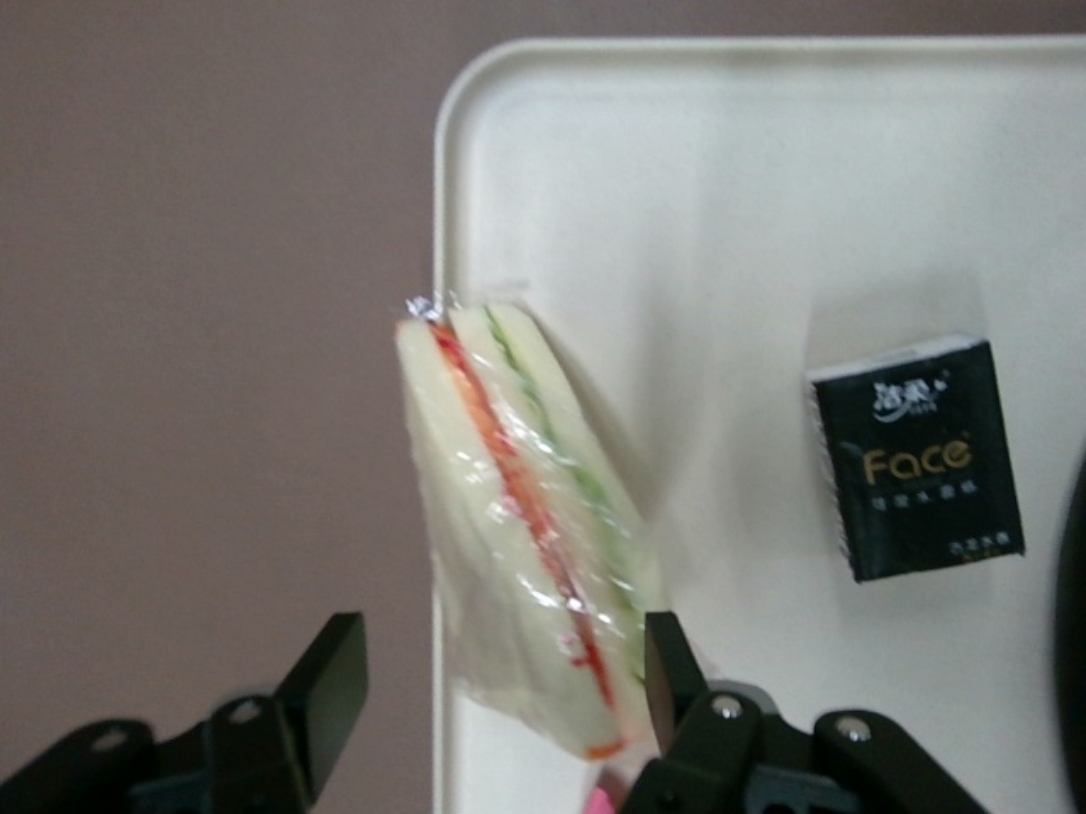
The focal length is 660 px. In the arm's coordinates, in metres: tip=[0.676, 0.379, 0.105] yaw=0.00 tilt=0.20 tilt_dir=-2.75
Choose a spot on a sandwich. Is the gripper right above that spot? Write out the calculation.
Sandwich: pixel (520, 543)
Where the gripper would land: (538, 570)
Error right in the image ≈ -0.006 m
Error up in the image ≈ 0.006 m
Image right, in the arm's axes = (cos(yaw), sin(yaw)) = (cos(0.00), sin(0.00)) = (1.000, 0.000)
Image up, in the arm's axes = (-sin(yaw), cos(yaw)) = (0.000, 1.000)
Move = error right × image right + error up × image up = -0.006 × (1.000, 0.000) + 0.006 × (0.000, 1.000) = (-0.006, 0.006) m
Target = tip + move = (0.676, 0.379) + (-0.006, 0.006) = (0.670, 0.385) m
Length of the move = √((-0.006)² + 0.006²) = 0.008 m
Lined up (within 0.02 m)? 0.008 < 0.02, so yes
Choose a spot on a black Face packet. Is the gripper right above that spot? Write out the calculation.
Black Face packet: pixel (917, 455)
Where the gripper would land: (538, 570)
Error right in the image ≈ 0.112 m
Error up in the image ≈ 0.026 m
Image right, in the arm's axes = (cos(yaw), sin(yaw)) = (cos(0.00), sin(0.00)) = (1.000, 0.000)
Image up, in the arm's axes = (-sin(yaw), cos(yaw)) = (0.000, 1.000)
Move = error right × image right + error up × image up = 0.112 × (1.000, 0.000) + 0.026 × (0.000, 1.000) = (0.112, 0.026) m
Target = tip + move = (0.676, 0.379) + (0.112, 0.026) = (0.788, 0.405) m
Length of the move = √(0.112² + 0.026²) = 0.115 m
Lined up (within 0.02 m)? 0.115 ≥ 0.02, so no
